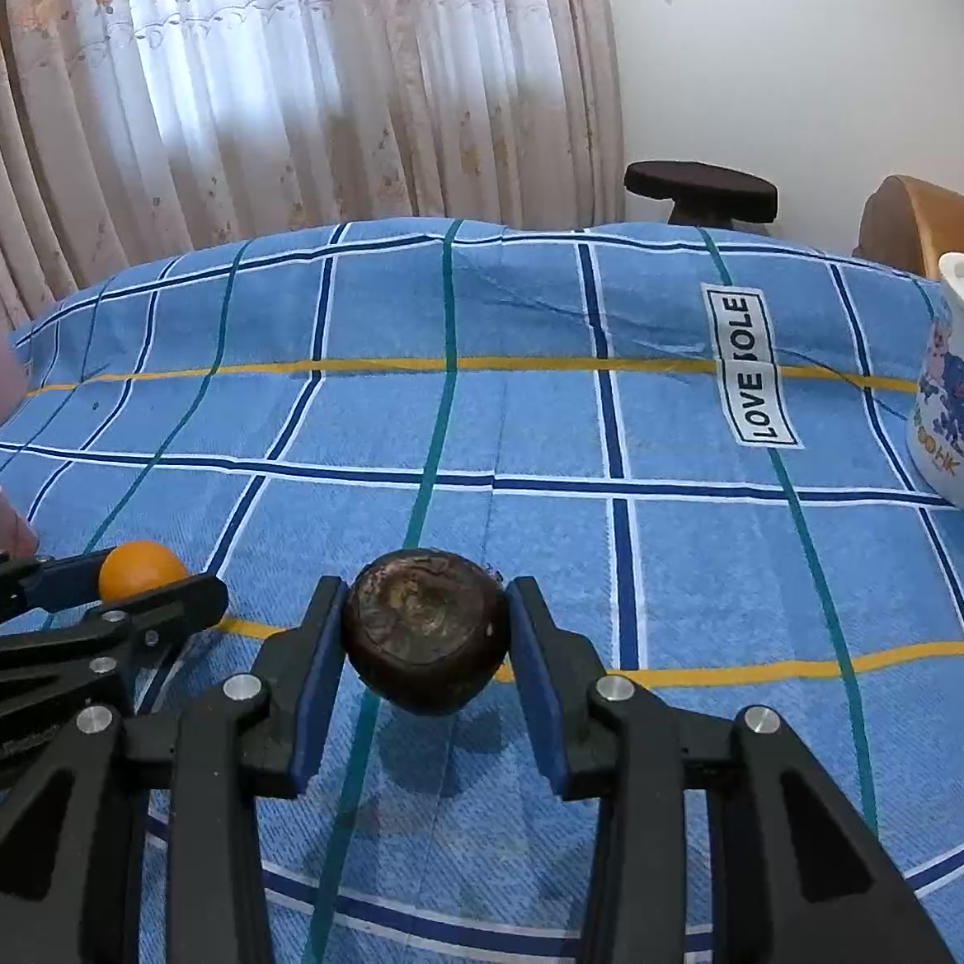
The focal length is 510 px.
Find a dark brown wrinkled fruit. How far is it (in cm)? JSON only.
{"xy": [424, 615], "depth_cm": 10.7}
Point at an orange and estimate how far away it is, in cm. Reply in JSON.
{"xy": [135, 567], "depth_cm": 15.4}
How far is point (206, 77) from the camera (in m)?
0.83
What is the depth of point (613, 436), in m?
0.21
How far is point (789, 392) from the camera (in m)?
0.20
